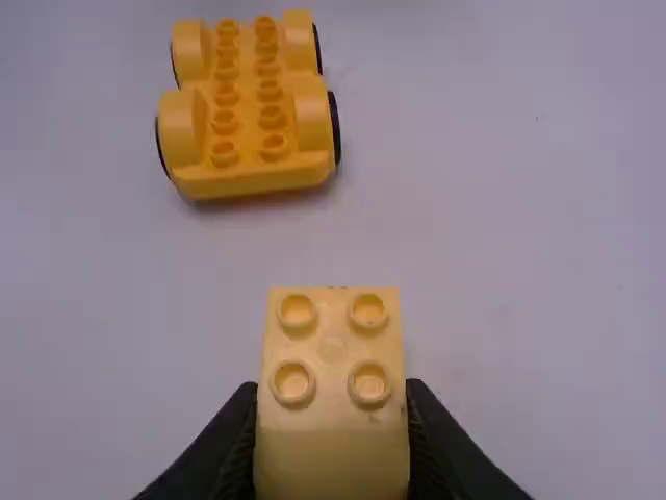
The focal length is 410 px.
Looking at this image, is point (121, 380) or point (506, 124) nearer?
point (121, 380)

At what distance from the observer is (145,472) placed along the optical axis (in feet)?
0.34

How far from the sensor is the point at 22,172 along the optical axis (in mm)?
166

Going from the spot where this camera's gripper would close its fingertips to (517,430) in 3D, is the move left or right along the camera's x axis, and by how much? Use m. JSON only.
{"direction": "right", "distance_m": 0.048}

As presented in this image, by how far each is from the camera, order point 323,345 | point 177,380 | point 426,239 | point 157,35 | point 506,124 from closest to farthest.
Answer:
point 323,345, point 177,380, point 426,239, point 506,124, point 157,35

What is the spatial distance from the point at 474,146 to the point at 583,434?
4.35 inches

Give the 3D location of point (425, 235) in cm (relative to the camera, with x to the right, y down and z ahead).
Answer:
(3.2, -0.7, 14.2)

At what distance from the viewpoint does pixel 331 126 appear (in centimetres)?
13.9

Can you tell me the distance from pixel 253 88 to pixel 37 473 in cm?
13.8

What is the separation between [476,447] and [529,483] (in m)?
0.05

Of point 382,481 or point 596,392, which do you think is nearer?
point 382,481

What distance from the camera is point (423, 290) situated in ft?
0.43

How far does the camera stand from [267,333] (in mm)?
97

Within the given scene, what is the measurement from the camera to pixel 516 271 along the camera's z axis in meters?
0.13

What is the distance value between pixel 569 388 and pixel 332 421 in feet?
0.23

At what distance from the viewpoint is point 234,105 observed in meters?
0.15

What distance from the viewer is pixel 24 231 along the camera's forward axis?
14.9 centimetres

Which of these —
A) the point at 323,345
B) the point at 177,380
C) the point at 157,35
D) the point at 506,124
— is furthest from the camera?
the point at 157,35

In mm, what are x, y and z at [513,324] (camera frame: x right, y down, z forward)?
(54, 21, 123)

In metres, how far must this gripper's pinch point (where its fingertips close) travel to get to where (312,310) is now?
0.02

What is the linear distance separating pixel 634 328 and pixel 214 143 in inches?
5.66

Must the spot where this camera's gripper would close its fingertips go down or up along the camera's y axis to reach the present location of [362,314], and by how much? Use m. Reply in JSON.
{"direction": "up", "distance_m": 0.020}

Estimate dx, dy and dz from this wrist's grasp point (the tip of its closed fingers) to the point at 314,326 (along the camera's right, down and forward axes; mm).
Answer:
(-5, -18, 3)

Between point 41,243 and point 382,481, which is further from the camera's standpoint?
point 41,243

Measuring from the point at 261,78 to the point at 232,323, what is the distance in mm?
92

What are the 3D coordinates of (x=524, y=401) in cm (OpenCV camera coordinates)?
(5.2, 4.0, 11.1)

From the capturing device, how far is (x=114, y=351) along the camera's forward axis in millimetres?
122
